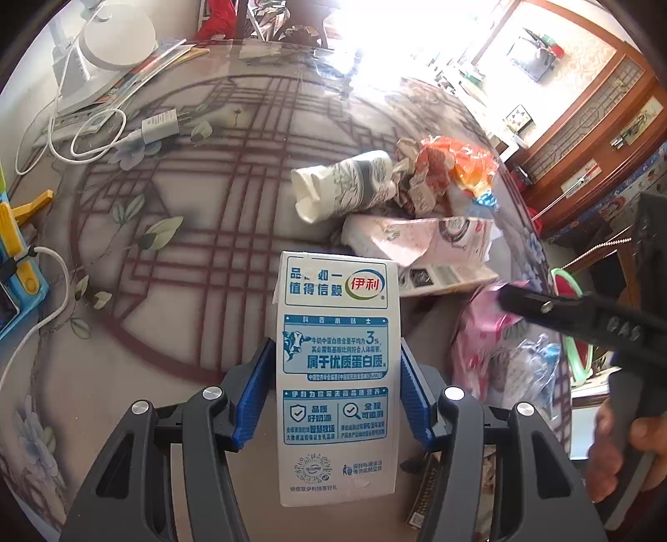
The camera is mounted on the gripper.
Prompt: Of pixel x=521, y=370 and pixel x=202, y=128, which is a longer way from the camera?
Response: pixel x=202, y=128

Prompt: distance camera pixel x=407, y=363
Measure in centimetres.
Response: 9.5

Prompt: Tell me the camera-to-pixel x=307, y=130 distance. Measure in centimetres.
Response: 26.1

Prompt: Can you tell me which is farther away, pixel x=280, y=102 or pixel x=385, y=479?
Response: pixel x=280, y=102

